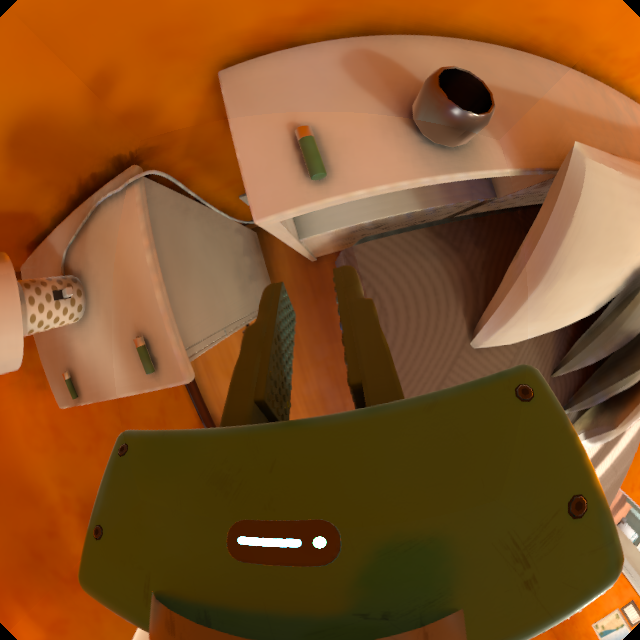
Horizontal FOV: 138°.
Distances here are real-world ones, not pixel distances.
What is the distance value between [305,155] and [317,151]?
1.0 centimetres

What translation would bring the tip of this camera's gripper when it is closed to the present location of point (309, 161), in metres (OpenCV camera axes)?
(-0.004, -0.101, 0.037)

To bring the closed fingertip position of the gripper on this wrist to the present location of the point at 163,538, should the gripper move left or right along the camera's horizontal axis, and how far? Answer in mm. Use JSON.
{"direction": "left", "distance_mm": 26}

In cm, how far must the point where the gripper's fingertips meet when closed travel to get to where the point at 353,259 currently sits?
30.8

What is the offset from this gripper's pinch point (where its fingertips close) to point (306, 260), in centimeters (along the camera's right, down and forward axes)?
(-4.6, -19.7, 81.7)

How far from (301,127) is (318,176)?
4.7cm

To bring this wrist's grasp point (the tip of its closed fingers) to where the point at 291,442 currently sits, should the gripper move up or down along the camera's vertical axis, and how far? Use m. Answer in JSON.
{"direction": "down", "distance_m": 0.045}

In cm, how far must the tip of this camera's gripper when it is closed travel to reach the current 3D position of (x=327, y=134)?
14.3

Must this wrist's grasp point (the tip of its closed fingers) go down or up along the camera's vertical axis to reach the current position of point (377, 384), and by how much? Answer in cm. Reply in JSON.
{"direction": "down", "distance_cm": 3.9}

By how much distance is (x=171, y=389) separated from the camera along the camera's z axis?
89.3 centimetres

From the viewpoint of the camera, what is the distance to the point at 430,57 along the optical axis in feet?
0.54

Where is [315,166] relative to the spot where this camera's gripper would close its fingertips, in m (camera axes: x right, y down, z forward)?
(0.000, -0.096, 0.037)

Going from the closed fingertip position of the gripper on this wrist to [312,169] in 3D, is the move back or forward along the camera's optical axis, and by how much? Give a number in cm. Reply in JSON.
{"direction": "forward", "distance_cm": 3.8}

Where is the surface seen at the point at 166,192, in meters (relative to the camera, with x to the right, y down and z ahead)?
(-0.257, -0.213, 0.357)

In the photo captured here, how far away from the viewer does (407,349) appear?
44.5 centimetres

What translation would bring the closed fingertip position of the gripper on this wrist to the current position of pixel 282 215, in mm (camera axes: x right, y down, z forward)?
(-27, -63, 60)

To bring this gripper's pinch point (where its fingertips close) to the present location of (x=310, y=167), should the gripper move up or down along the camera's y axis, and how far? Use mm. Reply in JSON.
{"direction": "up", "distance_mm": 96}

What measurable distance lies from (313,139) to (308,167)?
26 mm

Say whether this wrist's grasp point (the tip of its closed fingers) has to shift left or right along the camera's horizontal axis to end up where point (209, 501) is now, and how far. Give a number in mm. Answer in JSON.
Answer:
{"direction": "left", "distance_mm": 17}

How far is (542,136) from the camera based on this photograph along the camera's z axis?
17.1cm
